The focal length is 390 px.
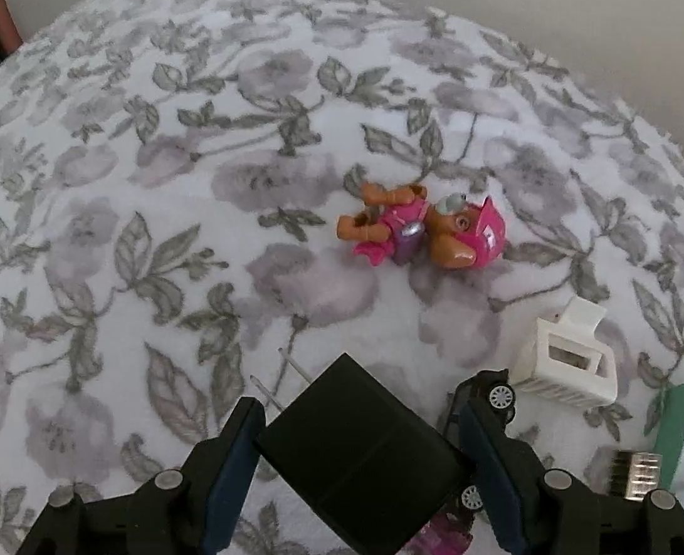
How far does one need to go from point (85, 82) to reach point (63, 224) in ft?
0.615

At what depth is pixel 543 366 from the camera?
0.499 ft

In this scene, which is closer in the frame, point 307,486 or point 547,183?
point 307,486

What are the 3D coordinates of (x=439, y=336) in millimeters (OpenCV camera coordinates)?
(49, 29, 188)

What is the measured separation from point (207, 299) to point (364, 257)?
0.086 meters

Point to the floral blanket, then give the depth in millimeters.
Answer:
[142,265], 202 millimeters

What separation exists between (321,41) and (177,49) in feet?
0.456

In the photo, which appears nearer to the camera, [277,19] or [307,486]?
[307,486]

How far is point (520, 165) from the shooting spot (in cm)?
23.5

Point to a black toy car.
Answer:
(489, 396)

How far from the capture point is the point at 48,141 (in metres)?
0.254

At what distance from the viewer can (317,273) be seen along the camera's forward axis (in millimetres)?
201

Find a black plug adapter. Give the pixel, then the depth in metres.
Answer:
[361,465], 0.094 metres

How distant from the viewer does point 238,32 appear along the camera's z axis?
0.306 metres

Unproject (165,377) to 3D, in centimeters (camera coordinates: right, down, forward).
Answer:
(-9.0, 4.9, 17.7)

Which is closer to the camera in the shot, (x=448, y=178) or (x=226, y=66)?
(x=448, y=178)

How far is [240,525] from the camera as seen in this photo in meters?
0.148

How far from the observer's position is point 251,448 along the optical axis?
0.317 feet

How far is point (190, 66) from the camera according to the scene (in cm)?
28.3

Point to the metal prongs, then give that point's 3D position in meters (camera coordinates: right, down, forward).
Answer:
[292, 371], at (-0.024, 0.045, 0.180)

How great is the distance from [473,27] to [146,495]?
1.405 feet
